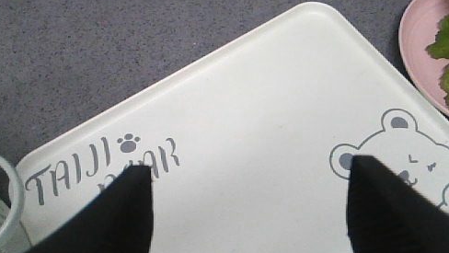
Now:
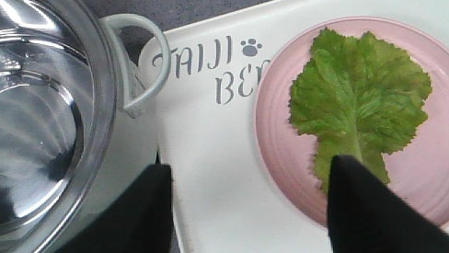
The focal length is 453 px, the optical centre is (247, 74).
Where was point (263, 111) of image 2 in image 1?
hidden
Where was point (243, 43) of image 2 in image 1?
[120, 141]
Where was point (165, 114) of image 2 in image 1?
hidden
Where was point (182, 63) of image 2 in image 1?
[58, 178]
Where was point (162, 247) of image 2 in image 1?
on the gripper
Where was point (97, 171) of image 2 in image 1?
out of view
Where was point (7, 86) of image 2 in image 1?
out of view
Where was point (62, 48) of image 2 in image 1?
out of view
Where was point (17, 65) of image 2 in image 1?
out of view
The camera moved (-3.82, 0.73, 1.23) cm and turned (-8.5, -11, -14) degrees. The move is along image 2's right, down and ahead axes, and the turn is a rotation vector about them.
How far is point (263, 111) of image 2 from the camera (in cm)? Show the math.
In image 1: hidden, so can't triangulate
Estimated depth: about 40.4 cm
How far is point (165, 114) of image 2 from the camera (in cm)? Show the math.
In image 1: hidden, so can't triangulate
Estimated depth: about 41.5 cm
